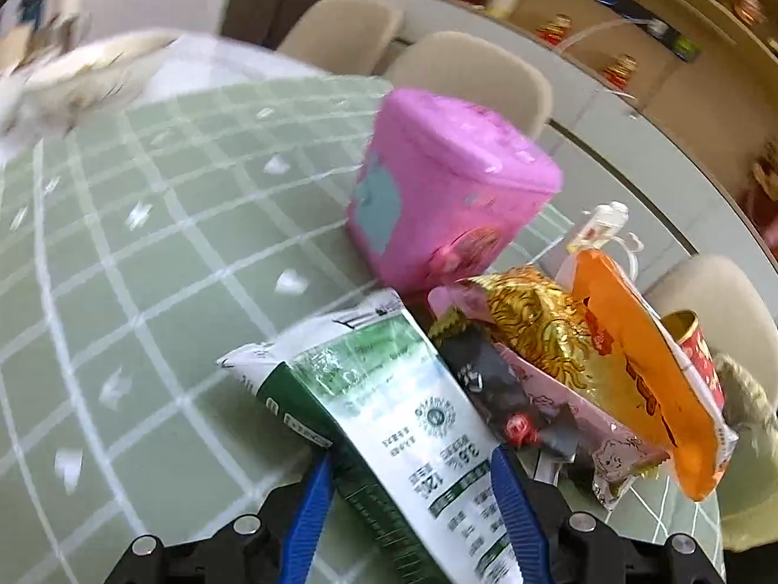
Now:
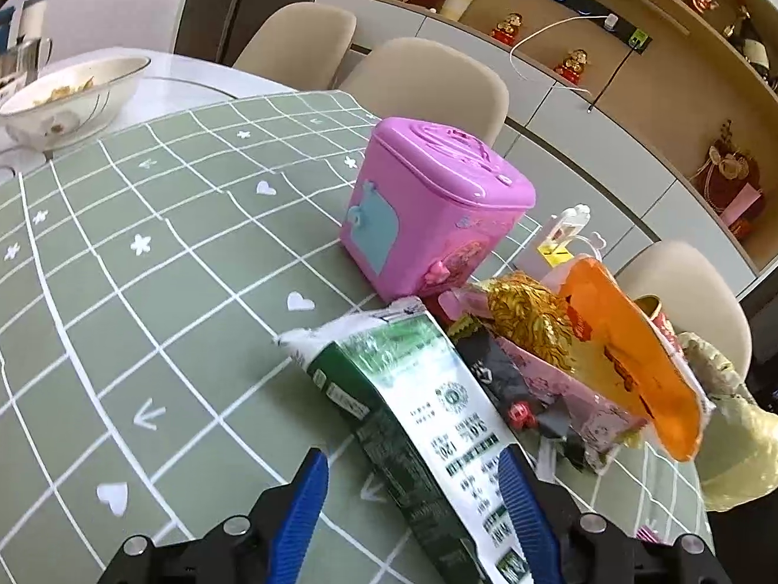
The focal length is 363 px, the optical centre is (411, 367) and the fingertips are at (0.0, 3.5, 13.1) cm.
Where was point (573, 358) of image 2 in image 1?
[589, 375]
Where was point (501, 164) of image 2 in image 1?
[525, 144]
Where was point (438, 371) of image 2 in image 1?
[418, 386]
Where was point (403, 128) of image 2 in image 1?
[415, 98]
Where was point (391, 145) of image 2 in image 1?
[399, 114]
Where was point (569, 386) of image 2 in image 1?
[579, 408]
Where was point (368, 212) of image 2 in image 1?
[373, 187]
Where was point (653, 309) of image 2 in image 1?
[688, 325]
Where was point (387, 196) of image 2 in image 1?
[392, 169]
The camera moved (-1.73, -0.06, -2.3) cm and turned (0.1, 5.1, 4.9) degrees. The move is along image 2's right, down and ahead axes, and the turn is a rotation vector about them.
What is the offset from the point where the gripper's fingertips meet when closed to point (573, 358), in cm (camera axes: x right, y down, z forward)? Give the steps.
In image 1: (589, 375)
Lens distortion: too large to triangulate
Depth ≈ 17.8 cm
Right of the camera ≈ 8.5 cm
Down from the camera ≈ -0.5 cm
From the fingertips = (right, down, depth) - fingertips = (8.5, -0.5, 17.8) - (0.0, 3.5, 13.1) = (8.5, -4.0, 4.7) cm
Between the fingers? no
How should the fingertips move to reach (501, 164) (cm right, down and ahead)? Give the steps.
In image 1: (525, 144)
Lens distortion: large, but it has little effect on this depth
Without the rotation = (525, 144) rotated by (-0.1, -5.1, -4.9) degrees = (472, 142)
Shift in x = 472 - 501 = -29 px
Pixels from centre = 472 - 411 = 61 px
Depth = (focal length × move right - pixels from centre × move ahead) / shift = (363 × (-1.73) - 61 × (-2.3)) / (-29) = (-627.99 - (-140.3)) / (-29) = -487.69 / (-29) = 16.8 cm
Right of the camera ≈ 4.8 cm
Down from the camera ≈ -10.9 cm
From the fingertips = (right, down, depth) - fingertips = (4.8, -10.9, 16.8) - (0.0, 3.5, 13.1) = (4.8, -14.4, 3.7) cm
Between the fingers? no
